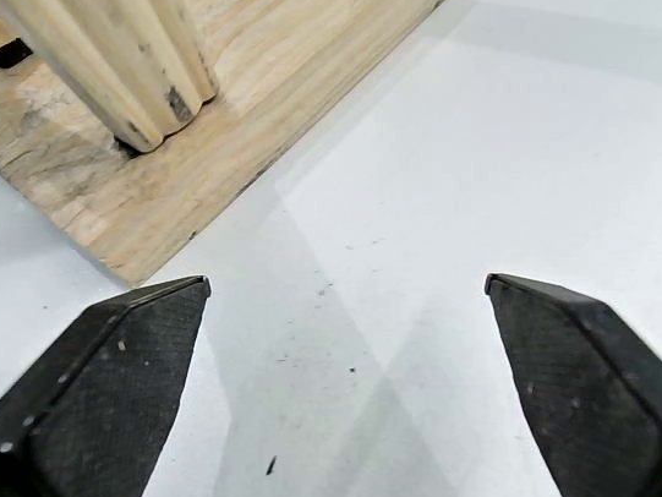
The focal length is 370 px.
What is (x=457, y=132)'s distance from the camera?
172 mm

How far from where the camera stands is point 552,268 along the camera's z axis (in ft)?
0.422

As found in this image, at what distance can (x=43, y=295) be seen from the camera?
0.153 meters

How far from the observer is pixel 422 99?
186mm

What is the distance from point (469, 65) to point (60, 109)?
0.203 metres

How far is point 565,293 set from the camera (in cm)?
7.4

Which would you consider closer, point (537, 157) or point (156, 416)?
point (156, 416)

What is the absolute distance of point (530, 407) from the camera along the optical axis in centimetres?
7.7

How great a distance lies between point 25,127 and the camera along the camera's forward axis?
0.183 metres

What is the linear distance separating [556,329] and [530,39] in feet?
0.636

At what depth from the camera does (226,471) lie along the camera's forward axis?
11.0 cm

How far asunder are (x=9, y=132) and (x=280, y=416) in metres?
0.185

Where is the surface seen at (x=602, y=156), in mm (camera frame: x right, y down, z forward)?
(114, -39, 152)

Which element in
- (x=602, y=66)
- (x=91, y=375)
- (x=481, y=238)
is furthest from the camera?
(x=602, y=66)

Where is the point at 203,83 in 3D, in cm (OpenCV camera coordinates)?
(-5.4, -7.0, 16.6)

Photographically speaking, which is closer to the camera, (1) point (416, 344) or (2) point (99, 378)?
(2) point (99, 378)

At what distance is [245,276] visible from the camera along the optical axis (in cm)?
14.6

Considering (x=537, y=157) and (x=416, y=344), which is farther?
(x=537, y=157)

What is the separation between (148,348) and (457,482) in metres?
0.087

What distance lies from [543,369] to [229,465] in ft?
0.303

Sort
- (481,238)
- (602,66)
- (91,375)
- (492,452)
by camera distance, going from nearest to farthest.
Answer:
1. (91,375)
2. (492,452)
3. (481,238)
4. (602,66)

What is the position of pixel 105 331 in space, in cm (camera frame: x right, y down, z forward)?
(-3.8, 1.4, 6.5)

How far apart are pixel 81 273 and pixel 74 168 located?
0.144 ft
